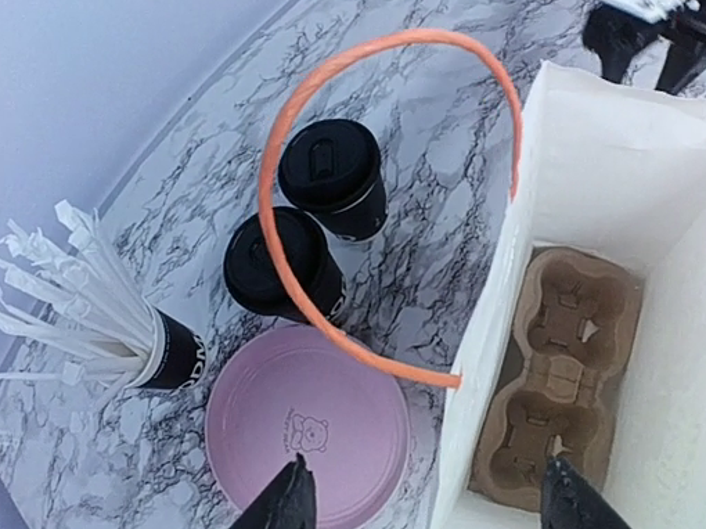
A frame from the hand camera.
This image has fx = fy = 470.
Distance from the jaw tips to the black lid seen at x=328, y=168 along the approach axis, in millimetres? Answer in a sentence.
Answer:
In the gripper's forward direction, the gap from the tips to the black lid seen at x=328, y=168 measures 296 mm.
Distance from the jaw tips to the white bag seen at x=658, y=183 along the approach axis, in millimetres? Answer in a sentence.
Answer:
In the gripper's forward direction, the gap from the tips to the white bag seen at x=658, y=183 measures 180 mm.
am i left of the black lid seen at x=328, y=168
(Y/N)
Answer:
N
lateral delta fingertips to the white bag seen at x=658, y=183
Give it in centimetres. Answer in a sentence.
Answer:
The sideways correction needed to align the end effector with the white bag seen at x=658, y=183 is 13.8 cm right.
